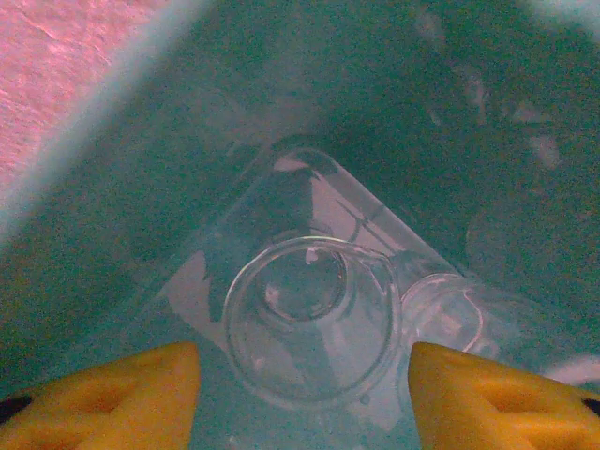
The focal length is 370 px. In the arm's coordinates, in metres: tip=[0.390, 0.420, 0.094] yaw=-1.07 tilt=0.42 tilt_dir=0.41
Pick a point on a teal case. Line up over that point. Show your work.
Teal case: pixel (103, 131)
Where the gripper would land: (299, 297)
Offset right in the image ≈ -0.081 m
Offset up in the image ≈ 0.071 m
Image right, in the arm's axes = (cos(yaw), sin(yaw)) = (cos(-1.07), sin(-1.07)) = (0.480, -0.877)
Image up, in the arm's axes = (-sin(yaw), cos(yaw)) = (0.877, 0.480)
Move = offset right * image right + offset up * image up = -0.081 * (0.480, -0.877) + 0.071 * (0.877, 0.480) = (0.023, 0.105) m
Target = tip + move = (0.390, 0.420) + (0.023, 0.105) = (0.413, 0.525) m
Length of the move = sqrt(0.023^2 + 0.105^2) = 0.107 m
Lined up before moving (within 0.02 m)? 0.107 >= 0.02, so no
